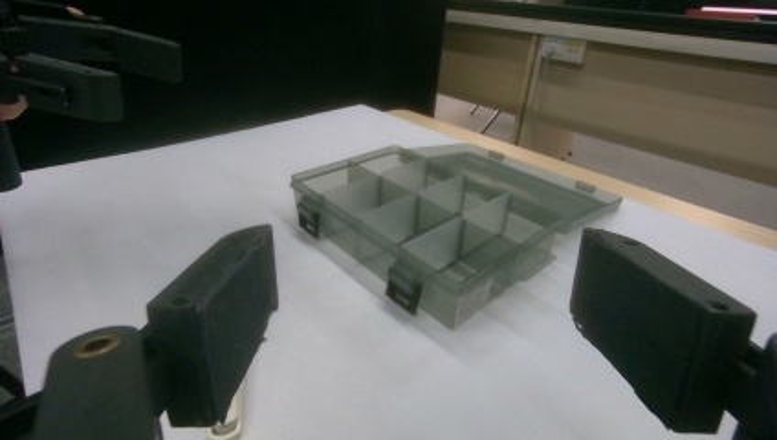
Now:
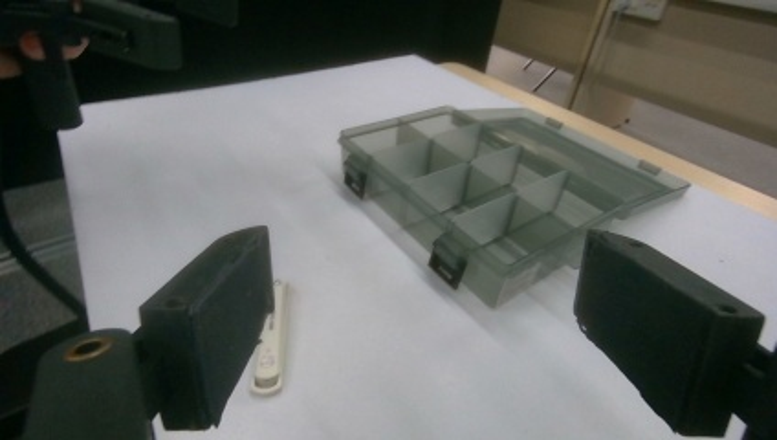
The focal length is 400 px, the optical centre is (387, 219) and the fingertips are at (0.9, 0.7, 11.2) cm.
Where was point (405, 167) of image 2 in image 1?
[357, 204]
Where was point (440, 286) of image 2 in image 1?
[399, 314]
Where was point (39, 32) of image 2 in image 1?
out of view
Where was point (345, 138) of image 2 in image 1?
[296, 182]
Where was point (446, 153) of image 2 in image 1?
[395, 187]
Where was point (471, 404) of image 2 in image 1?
[439, 427]
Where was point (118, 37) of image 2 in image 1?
[56, 93]
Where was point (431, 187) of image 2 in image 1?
[382, 219]
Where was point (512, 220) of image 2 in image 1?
[463, 244]
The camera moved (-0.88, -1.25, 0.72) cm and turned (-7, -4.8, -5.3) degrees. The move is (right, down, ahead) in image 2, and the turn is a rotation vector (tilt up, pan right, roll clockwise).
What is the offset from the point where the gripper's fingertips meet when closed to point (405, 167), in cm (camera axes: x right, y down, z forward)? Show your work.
In image 1: (357, 204)
Lens distortion: small
Without the rotation = (357, 204) rotated by (7, 4.8, 5.3) degrees = (394, 154)
Disparity in y = 154 - 167 = -13 px
Pixels from centre = 154 - 219 = -65 px
Depth = (focal length × move down - pixels from centre × move ahead) / disparity = (400 × (-1.25) - (-65) × 0.72) / (-13) = (-500 - (-46.8)) / (-13) = -453.2 / (-13) = 34.9 cm
Right of the camera = (x - centre x) × depth / focal length = (405 - 387) × 34.9 / 400 = 1.6 cm
Down from the camera = (y - centre y) × depth / focal length = (167 - 219) × 34.9 / 400 = -4.5 cm
Offset = (right, down, depth) - fingertips = (1.6, -4.5, 34.9) - (0.9, 0.7, 11.2) = (0.7, -5.2, 23.7) cm
If I closed now, would that point be between the fingertips? no
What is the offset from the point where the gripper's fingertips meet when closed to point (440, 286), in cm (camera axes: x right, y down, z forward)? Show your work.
In image 1: (399, 314)
Lens distortion: small
Without the rotation = (399, 314) rotated by (7, 4.8, 5.3) degrees = (426, 266)
Disparity in y = 266 - 286 = -20 px
Pixels from centre = 266 - 219 = 47 px
Depth = (focal length × move down - pixels from centre × move ahead) / disparity = (400 × (-1.25) - 47 × 0.72) / (-20) = (-500 - 33.84) / (-20) = -533.84 / (-20) = 26.7 cm
Right of the camera = (x - centre x) × depth / focal length = (440 - 387) × 26.7 / 400 = 3.5 cm
Down from the camera = (y - centre y) × depth / focal length = (286 - 219) × 26.7 / 400 = 4.5 cm
Offset = (right, down, depth) - fingertips = (3.5, 4.5, 26.7) - (0.9, 0.7, 11.2) = (2.6, 3.8, 15.5) cm
If I closed now, would that point be between the fingertips? no
